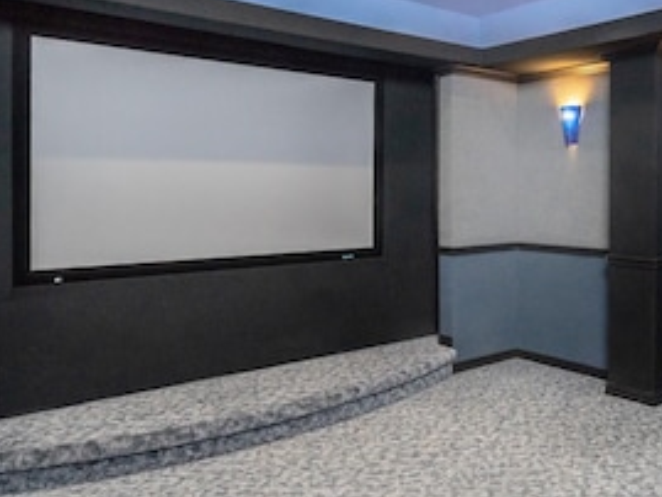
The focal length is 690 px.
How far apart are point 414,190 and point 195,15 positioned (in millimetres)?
2340

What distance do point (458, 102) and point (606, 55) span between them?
132 cm

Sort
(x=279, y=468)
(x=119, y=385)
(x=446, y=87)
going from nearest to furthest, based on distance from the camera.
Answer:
(x=279, y=468) → (x=119, y=385) → (x=446, y=87)

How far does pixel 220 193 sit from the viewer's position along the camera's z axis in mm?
4965

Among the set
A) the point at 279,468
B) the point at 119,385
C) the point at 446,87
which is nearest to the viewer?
the point at 279,468

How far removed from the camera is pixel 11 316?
4.39 m

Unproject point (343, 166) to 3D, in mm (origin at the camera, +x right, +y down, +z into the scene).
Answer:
(121, -662, 5445)

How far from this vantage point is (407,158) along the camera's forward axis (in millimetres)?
5701

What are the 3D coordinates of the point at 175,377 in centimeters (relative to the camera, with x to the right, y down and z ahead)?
(-95, 79, 492)

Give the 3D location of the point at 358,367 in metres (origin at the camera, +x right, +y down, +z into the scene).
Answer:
(0.23, 0.81, 5.11)

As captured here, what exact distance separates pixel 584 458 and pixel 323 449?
1459 mm

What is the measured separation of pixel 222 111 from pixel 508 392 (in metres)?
2.85

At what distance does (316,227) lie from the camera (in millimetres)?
5379

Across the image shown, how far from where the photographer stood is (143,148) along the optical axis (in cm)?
467

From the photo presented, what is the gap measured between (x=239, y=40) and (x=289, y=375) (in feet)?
7.68

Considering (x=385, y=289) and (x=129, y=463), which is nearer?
(x=129, y=463)

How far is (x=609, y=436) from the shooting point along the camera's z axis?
407cm

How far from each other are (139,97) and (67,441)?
2029 mm

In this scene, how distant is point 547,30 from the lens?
201 inches

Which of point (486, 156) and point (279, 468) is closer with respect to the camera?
point (279, 468)

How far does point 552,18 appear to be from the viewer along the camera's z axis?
199 inches

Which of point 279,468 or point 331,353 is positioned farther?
point 331,353

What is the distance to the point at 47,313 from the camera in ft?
14.7
